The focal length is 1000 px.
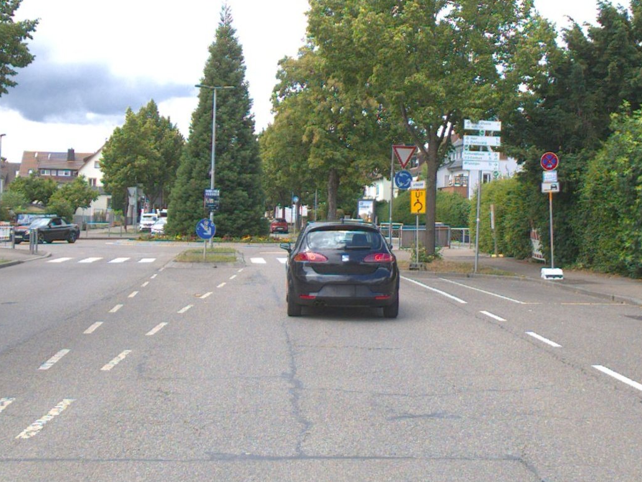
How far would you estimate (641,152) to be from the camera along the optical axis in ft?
73.7

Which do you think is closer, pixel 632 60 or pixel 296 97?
pixel 632 60

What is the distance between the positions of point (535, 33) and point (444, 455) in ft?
76.7

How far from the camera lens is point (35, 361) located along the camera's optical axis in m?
10.5

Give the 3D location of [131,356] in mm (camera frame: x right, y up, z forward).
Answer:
(-2087, -1203, 11041)

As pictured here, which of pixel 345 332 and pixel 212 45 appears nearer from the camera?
pixel 345 332

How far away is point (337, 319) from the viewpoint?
15.1 m

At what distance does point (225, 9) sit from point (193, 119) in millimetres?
6080

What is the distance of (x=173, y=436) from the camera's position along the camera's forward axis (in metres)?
7.11

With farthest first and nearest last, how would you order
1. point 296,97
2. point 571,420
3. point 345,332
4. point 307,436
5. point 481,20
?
point 296,97
point 481,20
point 345,332
point 571,420
point 307,436

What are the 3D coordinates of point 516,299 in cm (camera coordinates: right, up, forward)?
(376, -106, 1938)

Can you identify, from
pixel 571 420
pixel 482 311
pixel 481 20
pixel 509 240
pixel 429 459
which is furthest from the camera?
pixel 509 240

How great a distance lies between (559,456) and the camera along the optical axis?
266 inches

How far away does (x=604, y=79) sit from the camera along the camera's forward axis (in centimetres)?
2886

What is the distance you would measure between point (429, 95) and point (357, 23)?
2.74m

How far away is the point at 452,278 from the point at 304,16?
9.73 meters

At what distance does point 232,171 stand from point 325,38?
26.0 m

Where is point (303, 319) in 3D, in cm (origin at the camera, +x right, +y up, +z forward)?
(-26, -113, 1506)

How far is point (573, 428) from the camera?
7.56 m

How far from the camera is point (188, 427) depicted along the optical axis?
740 centimetres

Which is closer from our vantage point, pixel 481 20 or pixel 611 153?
pixel 611 153

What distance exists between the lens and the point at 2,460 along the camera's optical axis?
6.29m

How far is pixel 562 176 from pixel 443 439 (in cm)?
2157
